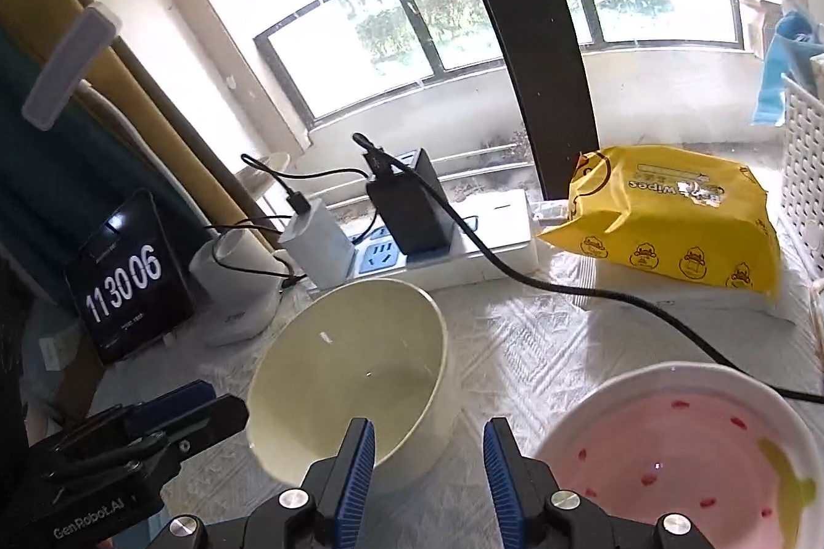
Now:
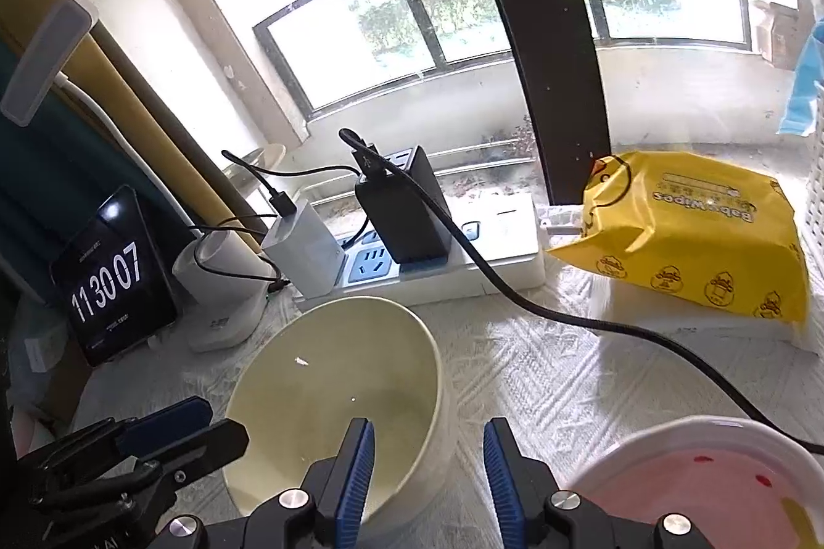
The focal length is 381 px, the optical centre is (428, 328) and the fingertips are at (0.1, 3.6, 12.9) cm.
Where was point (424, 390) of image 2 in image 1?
[429, 364]
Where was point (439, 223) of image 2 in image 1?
[443, 215]
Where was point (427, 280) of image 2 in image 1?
[431, 269]
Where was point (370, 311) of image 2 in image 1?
[382, 293]
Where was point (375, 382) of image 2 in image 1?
[384, 359]
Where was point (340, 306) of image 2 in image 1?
[352, 291]
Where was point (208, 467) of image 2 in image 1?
[212, 437]
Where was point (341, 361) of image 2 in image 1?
[352, 343]
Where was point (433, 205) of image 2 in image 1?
[438, 197]
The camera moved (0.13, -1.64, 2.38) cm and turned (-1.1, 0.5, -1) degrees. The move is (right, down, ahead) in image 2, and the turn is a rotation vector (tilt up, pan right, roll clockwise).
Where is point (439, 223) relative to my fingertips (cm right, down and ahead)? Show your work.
Same point in image 1: (443, 215)
Lens distortion: too large to triangulate
Depth: about 22.5 cm
Right of the camera: about 0.7 cm
Down from the camera: about -6.4 cm
From the fingertips = (right, down, depth) - fingertips = (0.7, -6.4, 22.5) - (0.1, 3.6, 12.9) = (0.6, -10.0, 9.6) cm
Between the fingers? no
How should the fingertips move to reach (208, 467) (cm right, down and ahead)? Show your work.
Same point in image 1: (212, 437)
Lens distortion: too large to triangulate
Depth: about 13.1 cm
Right of the camera: about -9.1 cm
Down from the camera: about 5.8 cm
From the fingertips = (right, down, depth) - fingertips = (-9.1, 5.8, 13.1) - (0.1, 3.6, 12.9) = (-9.2, 2.2, 0.2) cm
Between the fingers? no
